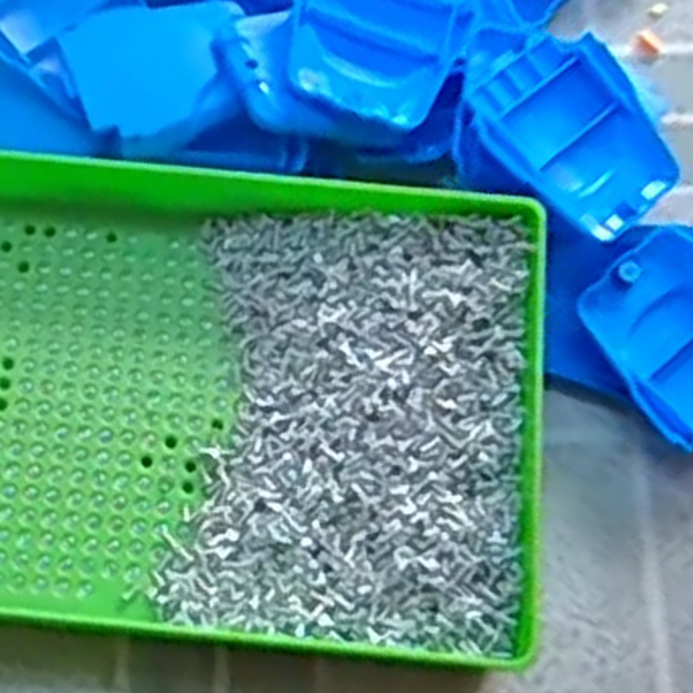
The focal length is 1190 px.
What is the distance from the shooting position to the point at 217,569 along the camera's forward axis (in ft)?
1.17

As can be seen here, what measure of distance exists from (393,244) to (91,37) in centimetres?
12.5

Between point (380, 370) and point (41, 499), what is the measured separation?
4.44 inches

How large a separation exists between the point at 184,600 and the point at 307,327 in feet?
0.31

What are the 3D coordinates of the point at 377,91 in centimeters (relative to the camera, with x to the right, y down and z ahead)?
(0.9, -8.3, 39.9)

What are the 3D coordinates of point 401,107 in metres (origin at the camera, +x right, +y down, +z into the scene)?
(0.017, -0.078, 0.399)

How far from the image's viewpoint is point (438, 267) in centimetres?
38.1

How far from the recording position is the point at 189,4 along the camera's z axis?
412 millimetres

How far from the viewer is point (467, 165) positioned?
15.53 inches

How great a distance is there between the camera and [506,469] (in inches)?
14.32

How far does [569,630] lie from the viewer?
1.232 feet

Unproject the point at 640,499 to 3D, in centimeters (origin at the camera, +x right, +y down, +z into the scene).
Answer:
(9.2, 4.9, 39.2)

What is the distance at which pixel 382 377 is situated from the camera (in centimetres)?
37.1

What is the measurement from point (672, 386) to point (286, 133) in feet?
0.48

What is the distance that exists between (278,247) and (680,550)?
0.16 m

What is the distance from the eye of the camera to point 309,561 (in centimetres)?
35.4

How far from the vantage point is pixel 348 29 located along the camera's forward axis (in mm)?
401
